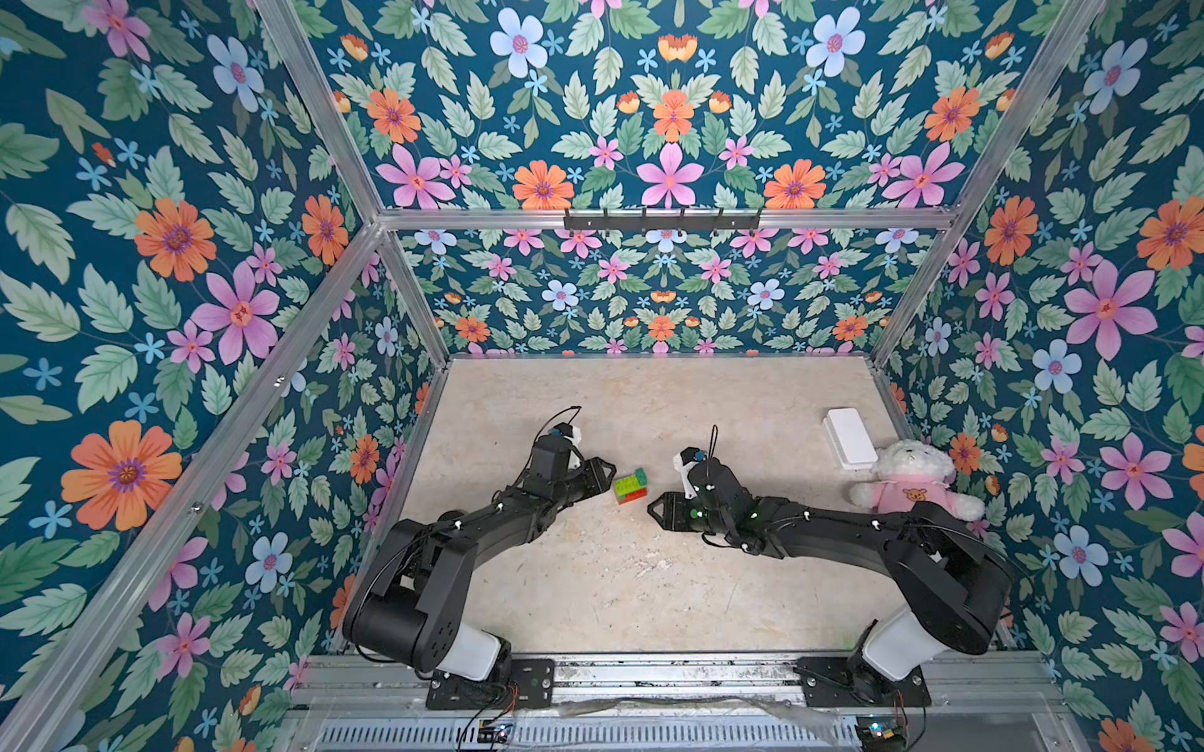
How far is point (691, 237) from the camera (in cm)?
100.0
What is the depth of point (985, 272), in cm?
89.9
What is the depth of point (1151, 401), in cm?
61.2
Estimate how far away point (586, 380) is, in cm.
116.7
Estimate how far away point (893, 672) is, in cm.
61.5
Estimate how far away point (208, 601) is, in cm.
61.0
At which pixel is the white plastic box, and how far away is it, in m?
(846, 430), 1.017 m
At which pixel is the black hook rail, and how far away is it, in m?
(607, 222), 0.944 m
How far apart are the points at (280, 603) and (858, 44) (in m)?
1.28
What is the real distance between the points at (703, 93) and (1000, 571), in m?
0.80
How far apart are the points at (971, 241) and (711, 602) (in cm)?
88.7
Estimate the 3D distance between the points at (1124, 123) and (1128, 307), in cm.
26.2
